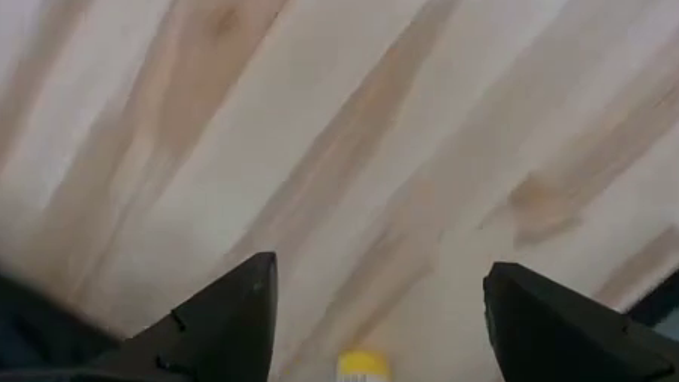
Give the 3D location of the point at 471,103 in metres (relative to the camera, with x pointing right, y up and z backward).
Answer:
(0.059, 0.039, -0.220)

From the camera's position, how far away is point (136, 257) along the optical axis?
0.853 feet

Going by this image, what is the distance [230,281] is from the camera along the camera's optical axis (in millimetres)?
88

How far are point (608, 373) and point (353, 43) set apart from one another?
173 mm

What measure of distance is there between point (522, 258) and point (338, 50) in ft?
0.457

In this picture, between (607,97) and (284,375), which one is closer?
(607,97)

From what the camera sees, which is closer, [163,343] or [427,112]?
[163,343]

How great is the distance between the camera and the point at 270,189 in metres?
0.241

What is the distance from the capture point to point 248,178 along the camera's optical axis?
239 millimetres

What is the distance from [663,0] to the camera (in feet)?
0.655

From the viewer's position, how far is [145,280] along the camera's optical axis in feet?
0.871

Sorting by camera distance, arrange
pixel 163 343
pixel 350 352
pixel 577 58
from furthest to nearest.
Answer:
1. pixel 350 352
2. pixel 577 58
3. pixel 163 343

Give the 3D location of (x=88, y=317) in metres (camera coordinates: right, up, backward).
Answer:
(-0.143, -0.072, -0.277)

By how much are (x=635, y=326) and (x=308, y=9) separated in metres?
0.175

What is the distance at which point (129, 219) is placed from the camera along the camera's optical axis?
0.251 metres

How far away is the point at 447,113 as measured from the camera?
8.74 inches

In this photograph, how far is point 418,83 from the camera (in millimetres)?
217

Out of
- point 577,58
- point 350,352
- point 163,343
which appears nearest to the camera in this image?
point 163,343

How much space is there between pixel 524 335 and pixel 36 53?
238mm

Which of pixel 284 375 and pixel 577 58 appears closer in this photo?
pixel 577 58

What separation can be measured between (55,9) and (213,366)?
0.214m

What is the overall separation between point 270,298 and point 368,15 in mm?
151

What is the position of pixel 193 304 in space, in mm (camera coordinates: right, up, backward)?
(-23, -18, -78)
